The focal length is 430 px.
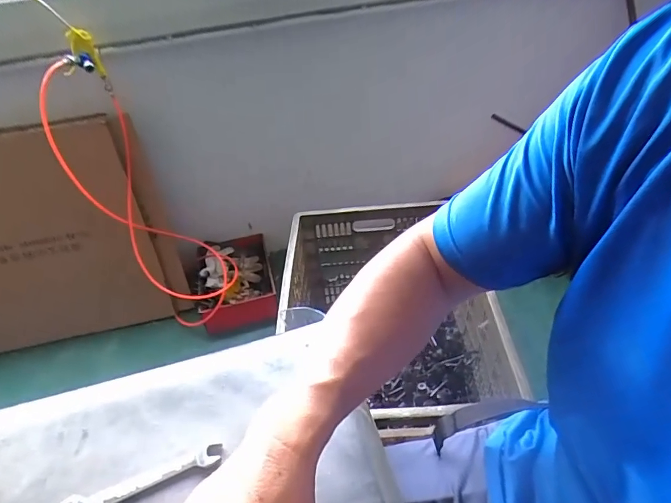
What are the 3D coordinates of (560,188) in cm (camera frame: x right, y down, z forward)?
(14.7, -4.1, 27.9)

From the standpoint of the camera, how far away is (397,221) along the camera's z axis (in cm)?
133.5

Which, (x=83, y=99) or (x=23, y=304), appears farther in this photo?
(x=23, y=304)

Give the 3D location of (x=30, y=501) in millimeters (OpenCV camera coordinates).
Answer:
(-277, 226, 386)

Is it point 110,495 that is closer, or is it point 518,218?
point 518,218

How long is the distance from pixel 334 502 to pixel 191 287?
1.22m

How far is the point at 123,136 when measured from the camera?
4.264 feet

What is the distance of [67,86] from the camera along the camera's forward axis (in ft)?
3.71

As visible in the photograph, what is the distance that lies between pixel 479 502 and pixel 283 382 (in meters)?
0.23

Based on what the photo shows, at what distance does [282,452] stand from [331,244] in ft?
3.70

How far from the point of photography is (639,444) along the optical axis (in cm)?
27.4

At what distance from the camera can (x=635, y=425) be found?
276 mm

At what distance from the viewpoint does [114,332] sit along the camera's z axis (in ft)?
4.79

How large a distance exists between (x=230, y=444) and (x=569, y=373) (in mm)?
307

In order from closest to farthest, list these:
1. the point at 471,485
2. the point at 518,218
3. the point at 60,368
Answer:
the point at 518,218
the point at 471,485
the point at 60,368

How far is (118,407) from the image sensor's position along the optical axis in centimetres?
45.1

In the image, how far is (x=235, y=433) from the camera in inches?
16.45

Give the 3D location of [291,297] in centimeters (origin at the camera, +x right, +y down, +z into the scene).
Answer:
(-11.8, 12.5, 114.2)

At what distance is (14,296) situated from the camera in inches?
55.90

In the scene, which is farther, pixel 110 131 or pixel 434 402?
pixel 110 131

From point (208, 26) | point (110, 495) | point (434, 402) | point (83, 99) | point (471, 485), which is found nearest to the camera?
point (110, 495)

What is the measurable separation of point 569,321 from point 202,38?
2.824ft

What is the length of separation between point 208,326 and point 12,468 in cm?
106.4
